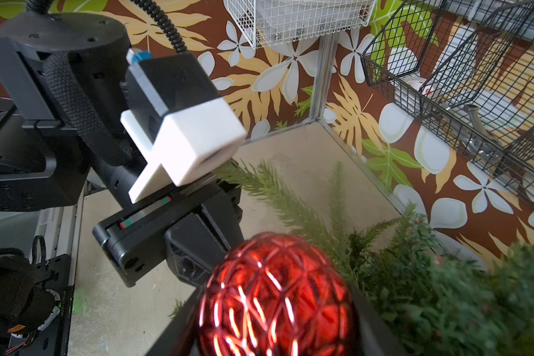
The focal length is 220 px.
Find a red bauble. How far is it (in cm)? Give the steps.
Pixel: (276, 296)
Edges: (199, 301), (352, 301)
Span in the image = 352 - 199 = 153 px
Physical span ≈ 4.8 cm
Depth = focal length * physical span / span in the image = 220 * 4.8 / 153 = 6.9 cm
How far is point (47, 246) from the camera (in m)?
0.485
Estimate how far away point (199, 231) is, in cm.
13.9
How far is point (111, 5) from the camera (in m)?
0.401
